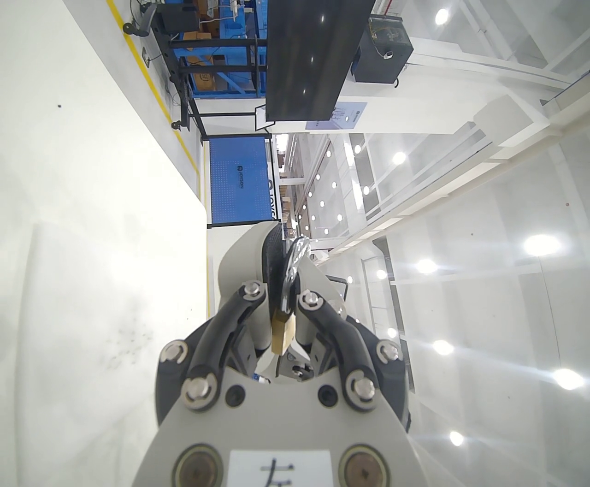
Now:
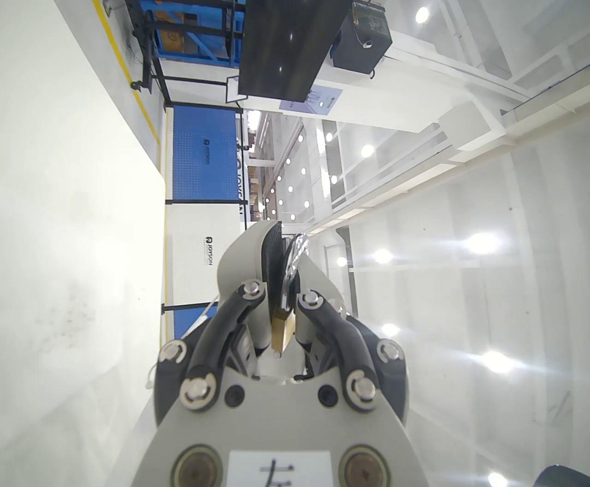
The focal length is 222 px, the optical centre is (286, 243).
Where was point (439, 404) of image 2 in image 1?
[503, 429]
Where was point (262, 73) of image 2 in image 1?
[286, 97]
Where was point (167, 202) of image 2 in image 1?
[208, 226]
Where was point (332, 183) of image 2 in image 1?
[364, 194]
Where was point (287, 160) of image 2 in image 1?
[317, 176]
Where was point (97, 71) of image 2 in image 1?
[143, 116]
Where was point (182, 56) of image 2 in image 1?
[214, 94]
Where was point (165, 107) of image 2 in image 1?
[202, 141]
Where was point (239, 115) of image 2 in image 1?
[268, 140]
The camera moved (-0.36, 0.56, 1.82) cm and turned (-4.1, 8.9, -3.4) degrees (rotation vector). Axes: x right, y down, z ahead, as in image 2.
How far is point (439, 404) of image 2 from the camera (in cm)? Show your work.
Same point in image 1: (503, 429)
Lens distortion: too large to triangulate
Depth by eye: about 595.7 cm
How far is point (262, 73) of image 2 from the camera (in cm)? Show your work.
Same point in image 1: (286, 97)
Lens distortion: too large to triangulate
Depth by eye: about 217.2 cm
